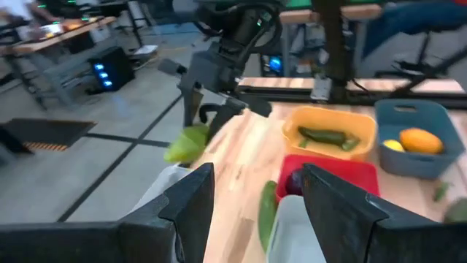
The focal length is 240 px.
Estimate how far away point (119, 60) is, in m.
3.318
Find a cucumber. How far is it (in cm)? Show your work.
Position in the image: (268, 207)
Edges: (261, 245), (272, 181)
Apparent size = √((272 - 261)² + (245 - 181)²) = 65 px
True size ≈ 13.6 cm
Distance = focal length × true size / apparent size = 240 × 13.6 / 65 = 50.2 cm
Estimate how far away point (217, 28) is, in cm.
30.6
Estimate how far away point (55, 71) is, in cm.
287.5
